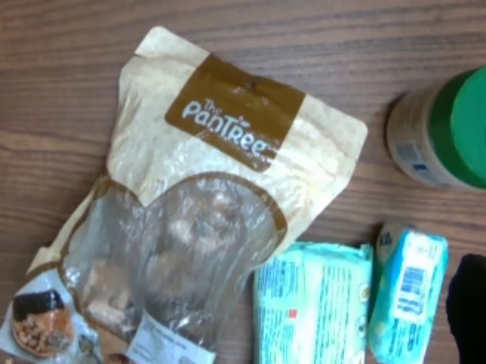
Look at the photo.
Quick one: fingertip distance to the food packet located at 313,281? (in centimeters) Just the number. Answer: 21.8
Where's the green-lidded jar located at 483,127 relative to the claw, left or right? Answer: right
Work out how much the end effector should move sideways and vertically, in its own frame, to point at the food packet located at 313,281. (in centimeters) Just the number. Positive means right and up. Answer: (7.4, -14.6)
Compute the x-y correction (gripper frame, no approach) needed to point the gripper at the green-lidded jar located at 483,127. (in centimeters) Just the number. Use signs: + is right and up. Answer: (14.8, -4.1)
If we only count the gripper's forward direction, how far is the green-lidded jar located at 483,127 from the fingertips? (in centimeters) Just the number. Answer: 14.3
